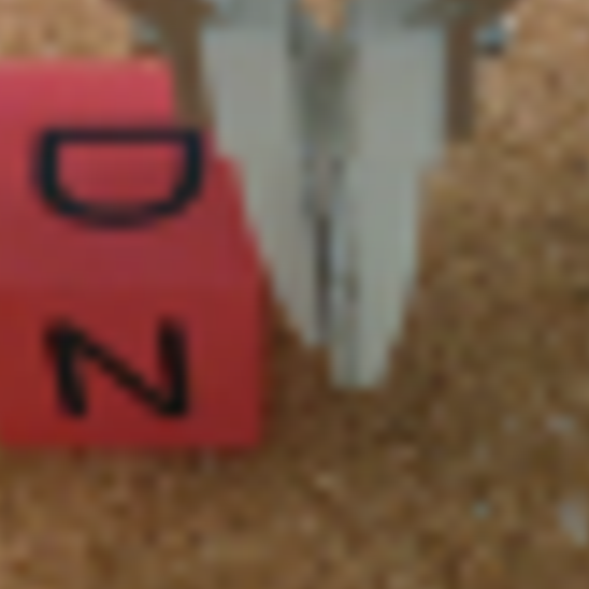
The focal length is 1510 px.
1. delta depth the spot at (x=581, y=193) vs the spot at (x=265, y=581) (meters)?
Close to 0.039 m.
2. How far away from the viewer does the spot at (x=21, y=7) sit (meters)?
Its depth is about 0.247 m.
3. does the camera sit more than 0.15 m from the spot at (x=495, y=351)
yes
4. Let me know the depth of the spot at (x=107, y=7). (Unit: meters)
That's 0.247 m.
